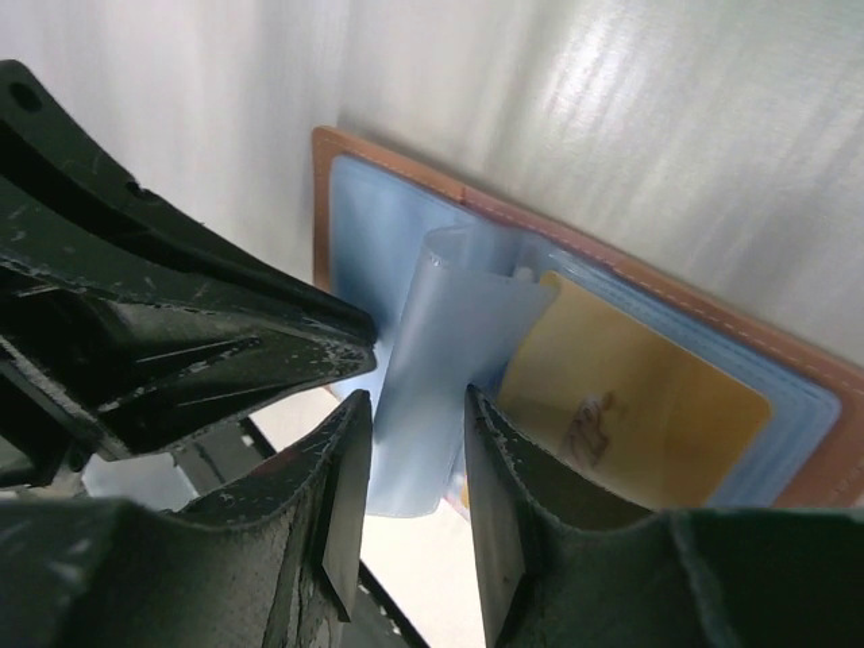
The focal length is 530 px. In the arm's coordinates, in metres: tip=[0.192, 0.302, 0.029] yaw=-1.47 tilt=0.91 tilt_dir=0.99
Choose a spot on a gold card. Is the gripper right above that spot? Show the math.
Gold card: pixel (643, 417)
Where the gripper would land: (418, 400)
Gap right in the picture ≈ 0.058 m
Gap up in the picture ≈ 0.012 m (measured in the arm's xy plane; from this camera angle, the point appears below the landing spot)
Picture right, in the arm's axes = (cos(yaw), sin(yaw)) = (cos(-1.47), sin(-1.47)) = (0.101, -0.995)
Picture up, in the arm's axes = (-sin(yaw), cos(yaw)) = (0.995, 0.101)
Move = gap right × picture right + gap up × picture up = 0.058 × (0.101, -0.995) + 0.012 × (0.995, 0.101) = (0.018, -0.056) m
New position = tip + move = (0.192, 0.302) + (0.018, -0.056) = (0.210, 0.246) m
Distance to move = √(0.018² + (-0.056)²) = 0.059 m
Lined up (within 0.02 m)? 0.059 ≥ 0.02, so no
